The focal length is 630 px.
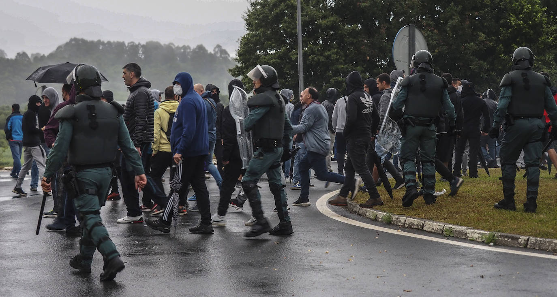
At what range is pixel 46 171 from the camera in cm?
541

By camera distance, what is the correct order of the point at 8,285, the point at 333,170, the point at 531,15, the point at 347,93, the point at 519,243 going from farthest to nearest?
the point at 531,15
the point at 333,170
the point at 347,93
the point at 519,243
the point at 8,285

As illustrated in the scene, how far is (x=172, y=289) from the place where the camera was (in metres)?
4.93

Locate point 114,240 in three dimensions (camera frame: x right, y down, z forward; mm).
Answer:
(-1880, 1057, 7238)

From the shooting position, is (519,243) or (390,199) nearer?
(519,243)

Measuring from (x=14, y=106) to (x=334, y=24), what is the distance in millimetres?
26051

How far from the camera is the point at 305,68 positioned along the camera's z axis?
3859 cm

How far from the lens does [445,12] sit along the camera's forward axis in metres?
35.2

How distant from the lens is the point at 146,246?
6.80m

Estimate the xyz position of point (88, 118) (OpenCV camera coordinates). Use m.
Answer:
(-1.63, -0.26, 5.43)

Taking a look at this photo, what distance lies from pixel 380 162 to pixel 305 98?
1.60 meters

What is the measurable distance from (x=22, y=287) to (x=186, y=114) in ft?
9.75

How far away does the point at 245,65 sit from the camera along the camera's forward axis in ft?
139

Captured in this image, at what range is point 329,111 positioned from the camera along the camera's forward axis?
1496cm

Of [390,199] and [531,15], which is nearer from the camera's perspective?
[390,199]

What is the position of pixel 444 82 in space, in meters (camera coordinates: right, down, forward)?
(2.21, -0.88, 8.37)

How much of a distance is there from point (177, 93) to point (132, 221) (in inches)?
80.1

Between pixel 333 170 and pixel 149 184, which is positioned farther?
pixel 333 170

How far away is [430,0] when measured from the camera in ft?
119

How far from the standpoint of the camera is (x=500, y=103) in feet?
25.7

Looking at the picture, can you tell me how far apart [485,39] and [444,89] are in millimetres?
29050

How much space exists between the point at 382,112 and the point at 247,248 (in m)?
4.78

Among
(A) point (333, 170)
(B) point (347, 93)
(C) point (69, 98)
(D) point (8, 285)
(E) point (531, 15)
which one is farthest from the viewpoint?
(E) point (531, 15)
